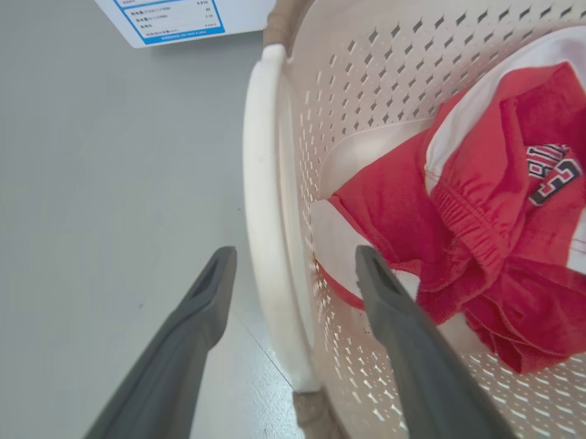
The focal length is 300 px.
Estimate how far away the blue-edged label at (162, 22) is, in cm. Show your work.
Real size ≈ 6.8 cm
Opposite edges: (130, 22), (221, 22)
Size in pixels = 221 - 130 = 91 px
Depth = focal length · real size / size in pixels = 300 · 6.8 / 91 = 22.4 cm
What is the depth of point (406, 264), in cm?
17.1
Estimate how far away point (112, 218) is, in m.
0.27
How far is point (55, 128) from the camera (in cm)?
29.4
